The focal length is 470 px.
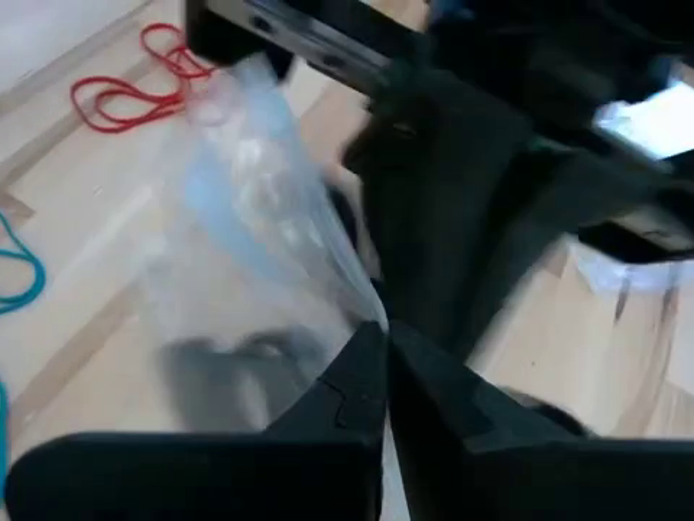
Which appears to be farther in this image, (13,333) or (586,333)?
(586,333)

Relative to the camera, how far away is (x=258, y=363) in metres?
0.258

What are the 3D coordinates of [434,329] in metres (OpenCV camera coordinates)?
(0.023, 0.018, 0.123)

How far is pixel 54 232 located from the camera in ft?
0.880

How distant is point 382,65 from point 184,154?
228 mm

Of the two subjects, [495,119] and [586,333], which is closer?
[495,119]

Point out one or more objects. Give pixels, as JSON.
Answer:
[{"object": "clear plastic zip bag", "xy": [240, 203]}]

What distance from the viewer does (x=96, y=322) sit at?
24.9cm

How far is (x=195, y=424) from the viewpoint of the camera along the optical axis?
0.236 meters

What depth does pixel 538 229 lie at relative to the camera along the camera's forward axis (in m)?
0.126

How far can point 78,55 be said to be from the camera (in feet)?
1.111

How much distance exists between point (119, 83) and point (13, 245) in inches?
5.66

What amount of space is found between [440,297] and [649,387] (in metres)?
0.267

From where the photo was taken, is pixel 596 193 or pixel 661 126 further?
pixel 661 126

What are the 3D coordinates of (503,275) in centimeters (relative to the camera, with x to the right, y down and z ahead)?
(4.2, 0.4, 12.6)

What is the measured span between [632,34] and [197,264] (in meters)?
0.235

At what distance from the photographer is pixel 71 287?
0.837 ft

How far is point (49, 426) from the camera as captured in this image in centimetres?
22.0
